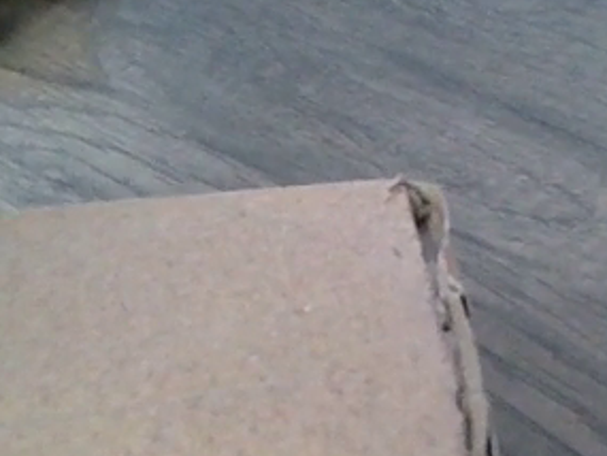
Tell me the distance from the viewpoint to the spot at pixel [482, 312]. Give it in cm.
20 cm.
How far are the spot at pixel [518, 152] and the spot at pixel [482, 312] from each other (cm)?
6 cm.
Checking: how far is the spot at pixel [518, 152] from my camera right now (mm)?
239 mm.
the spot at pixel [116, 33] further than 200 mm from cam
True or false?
True.
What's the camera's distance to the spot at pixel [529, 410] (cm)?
18 cm.
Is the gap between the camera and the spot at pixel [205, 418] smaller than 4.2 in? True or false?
True.
